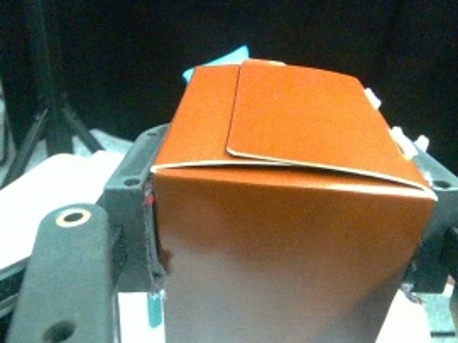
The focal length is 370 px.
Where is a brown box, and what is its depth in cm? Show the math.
Pixel: (296, 198)
Opposite edges: (158, 202), (435, 199)
Span in pixels = √((435 − 158)² + (202 − 199)²) = 277 px
Real span ≈ 5.3 cm
Depth = focal length × real span ÷ span in pixels = 370 × 5.3 ÷ 277 = 7.1 cm
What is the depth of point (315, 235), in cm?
7.4
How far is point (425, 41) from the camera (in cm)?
102.5
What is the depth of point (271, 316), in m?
0.085
